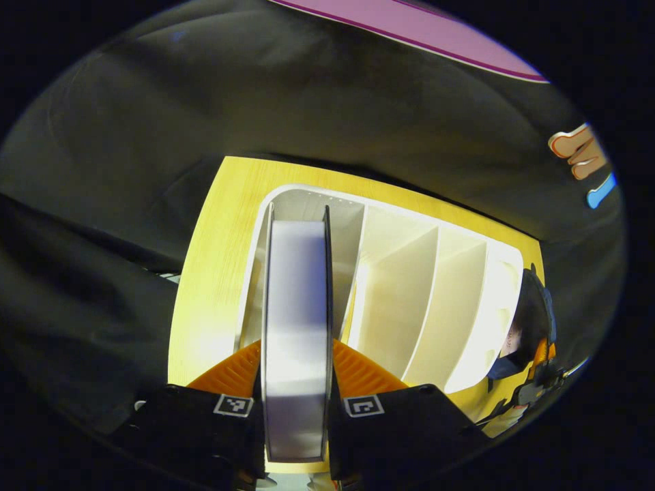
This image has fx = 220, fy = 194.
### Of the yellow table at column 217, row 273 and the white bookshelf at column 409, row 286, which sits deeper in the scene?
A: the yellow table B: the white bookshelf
A

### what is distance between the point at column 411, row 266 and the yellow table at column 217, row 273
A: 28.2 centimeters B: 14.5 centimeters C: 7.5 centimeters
A

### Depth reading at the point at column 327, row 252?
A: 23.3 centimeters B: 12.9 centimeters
B

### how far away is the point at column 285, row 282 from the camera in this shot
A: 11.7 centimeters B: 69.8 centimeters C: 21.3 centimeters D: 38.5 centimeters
A

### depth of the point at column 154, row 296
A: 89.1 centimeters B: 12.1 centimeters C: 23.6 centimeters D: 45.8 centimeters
D

